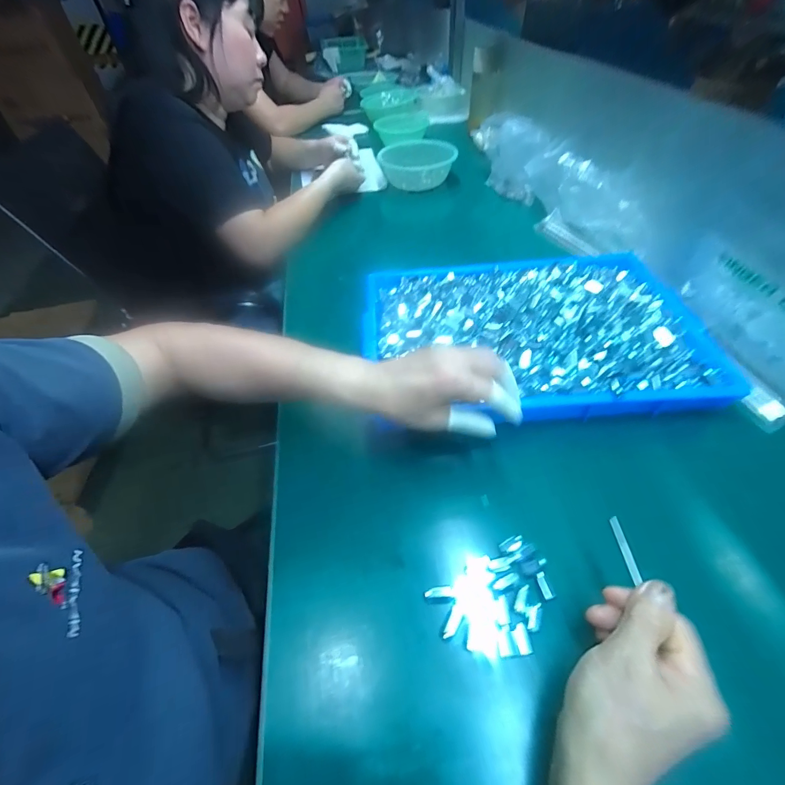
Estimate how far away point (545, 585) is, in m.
0.316
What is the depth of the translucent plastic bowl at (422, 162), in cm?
88.8
